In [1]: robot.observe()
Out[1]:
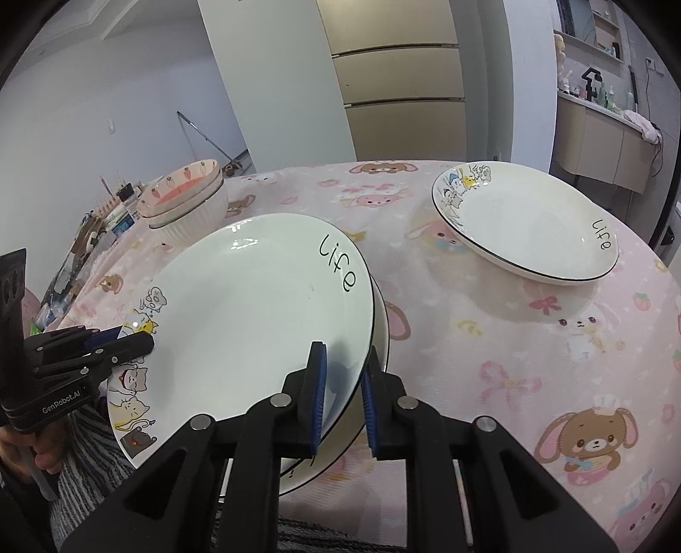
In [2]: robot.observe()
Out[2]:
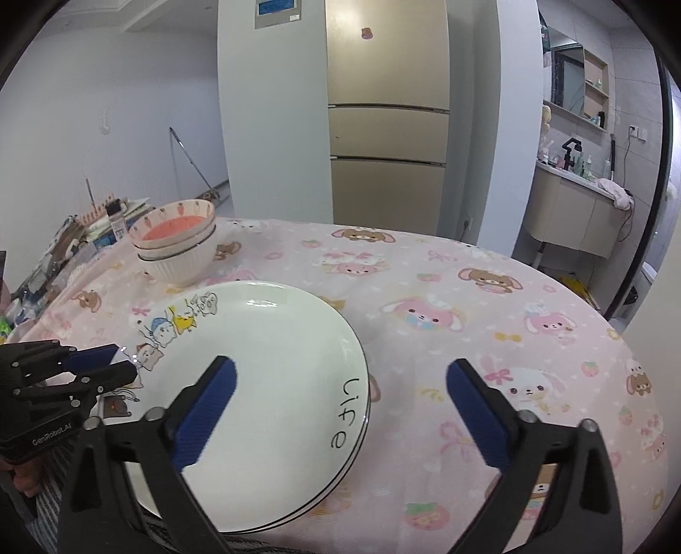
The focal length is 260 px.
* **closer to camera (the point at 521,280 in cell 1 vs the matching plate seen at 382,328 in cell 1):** The matching plate seen at 382,328 in cell 1
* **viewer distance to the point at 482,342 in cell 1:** 15cm
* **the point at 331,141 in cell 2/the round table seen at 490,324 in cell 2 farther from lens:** The point at 331,141 in cell 2
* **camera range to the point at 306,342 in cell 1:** 16cm
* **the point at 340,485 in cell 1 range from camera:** 11cm
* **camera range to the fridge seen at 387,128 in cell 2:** 96cm
